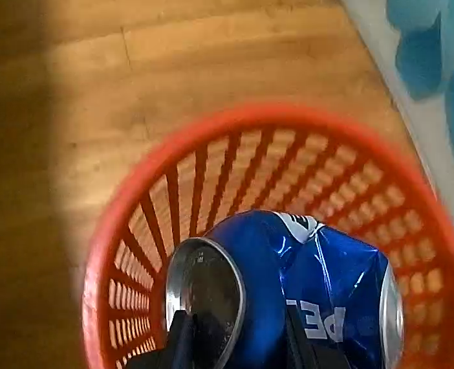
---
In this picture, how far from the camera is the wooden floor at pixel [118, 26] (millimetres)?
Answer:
552 mm
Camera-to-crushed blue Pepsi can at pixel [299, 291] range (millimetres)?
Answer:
117 mm
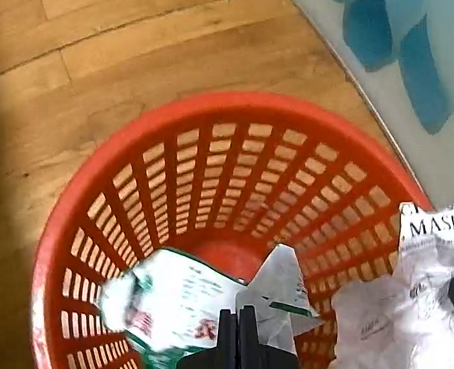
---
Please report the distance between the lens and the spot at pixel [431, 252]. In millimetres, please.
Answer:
145 mm
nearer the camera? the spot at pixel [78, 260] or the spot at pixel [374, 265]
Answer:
the spot at pixel [78, 260]
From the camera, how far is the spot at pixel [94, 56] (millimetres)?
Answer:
526 mm
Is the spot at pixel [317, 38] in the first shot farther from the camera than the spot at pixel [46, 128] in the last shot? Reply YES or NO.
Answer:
YES
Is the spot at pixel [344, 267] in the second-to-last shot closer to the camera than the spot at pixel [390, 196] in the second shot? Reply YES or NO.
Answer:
YES
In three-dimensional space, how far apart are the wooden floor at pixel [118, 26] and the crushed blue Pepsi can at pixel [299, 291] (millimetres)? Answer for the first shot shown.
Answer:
546 mm
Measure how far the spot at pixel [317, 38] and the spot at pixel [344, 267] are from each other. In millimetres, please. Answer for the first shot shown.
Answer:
553 mm
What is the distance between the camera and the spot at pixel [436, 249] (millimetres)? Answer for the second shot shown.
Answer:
144 mm
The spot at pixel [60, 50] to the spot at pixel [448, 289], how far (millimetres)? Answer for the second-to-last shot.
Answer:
558 mm
